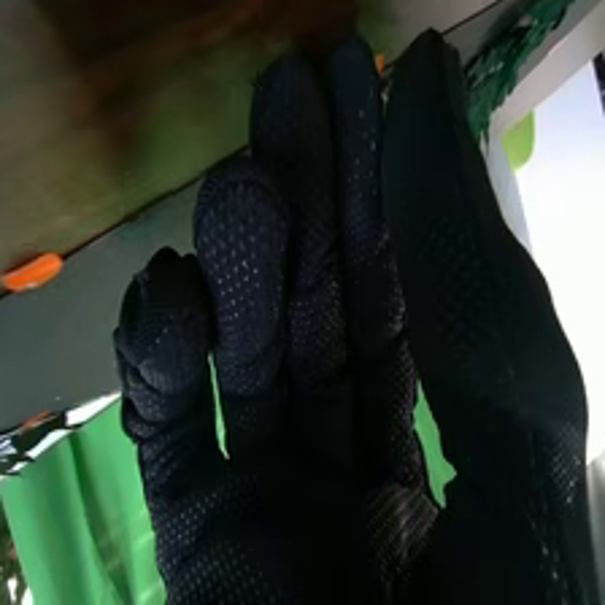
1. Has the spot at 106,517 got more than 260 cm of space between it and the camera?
nope
